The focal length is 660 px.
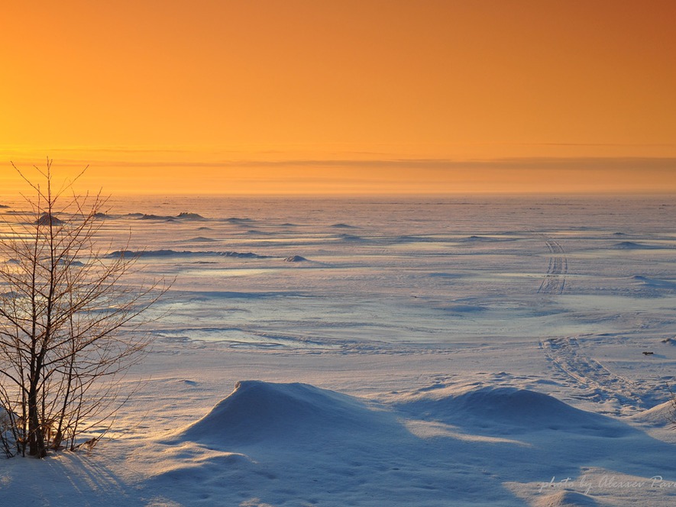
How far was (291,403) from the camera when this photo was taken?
7632 millimetres

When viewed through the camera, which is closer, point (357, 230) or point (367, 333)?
point (367, 333)

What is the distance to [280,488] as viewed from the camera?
576 centimetres

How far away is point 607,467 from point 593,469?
0.17 metres

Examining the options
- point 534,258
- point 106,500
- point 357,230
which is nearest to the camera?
point 106,500

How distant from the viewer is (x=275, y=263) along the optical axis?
29831 millimetres

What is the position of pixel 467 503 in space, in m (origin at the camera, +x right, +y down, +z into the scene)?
(1.09, 2.12, 5.59)

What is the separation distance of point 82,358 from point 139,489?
26.4 feet

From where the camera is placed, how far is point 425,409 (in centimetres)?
861

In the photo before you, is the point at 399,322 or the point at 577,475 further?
the point at 399,322

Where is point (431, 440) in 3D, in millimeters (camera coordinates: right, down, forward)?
(1016, 2022, 7124)

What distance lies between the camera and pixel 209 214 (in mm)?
79122

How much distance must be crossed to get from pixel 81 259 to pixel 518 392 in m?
27.7

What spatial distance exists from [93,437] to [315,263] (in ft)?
75.1

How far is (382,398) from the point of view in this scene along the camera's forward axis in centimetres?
940

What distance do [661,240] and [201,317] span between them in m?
34.2

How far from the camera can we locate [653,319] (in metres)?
16.7

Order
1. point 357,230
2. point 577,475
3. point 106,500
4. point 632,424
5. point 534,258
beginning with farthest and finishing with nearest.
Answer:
point 357,230, point 534,258, point 632,424, point 577,475, point 106,500

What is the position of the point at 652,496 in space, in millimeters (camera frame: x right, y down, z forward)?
(2750, 2127, 5786)

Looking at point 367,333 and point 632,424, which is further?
point 367,333

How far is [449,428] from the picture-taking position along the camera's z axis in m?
7.69

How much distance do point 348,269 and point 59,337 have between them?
69.6 feet

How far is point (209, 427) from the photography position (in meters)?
7.30
